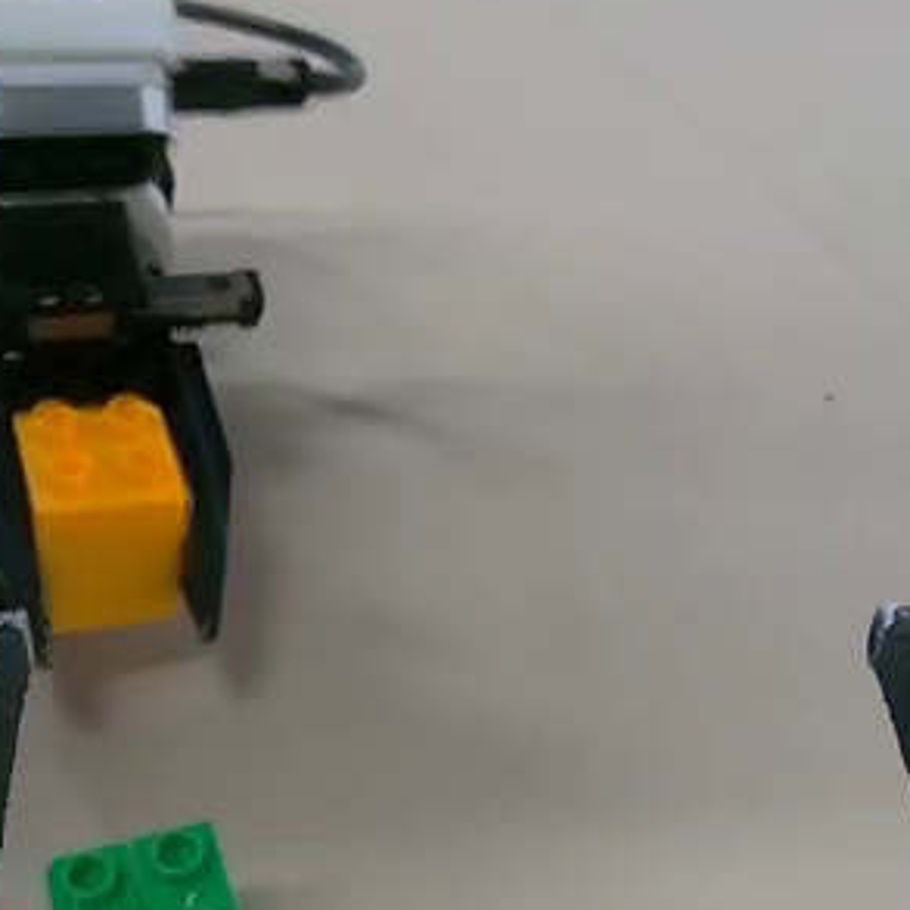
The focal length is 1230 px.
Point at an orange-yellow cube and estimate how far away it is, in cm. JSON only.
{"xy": [107, 479], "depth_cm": 25.9}
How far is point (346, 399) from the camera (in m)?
0.36
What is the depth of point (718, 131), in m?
0.52
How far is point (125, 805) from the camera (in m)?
0.26
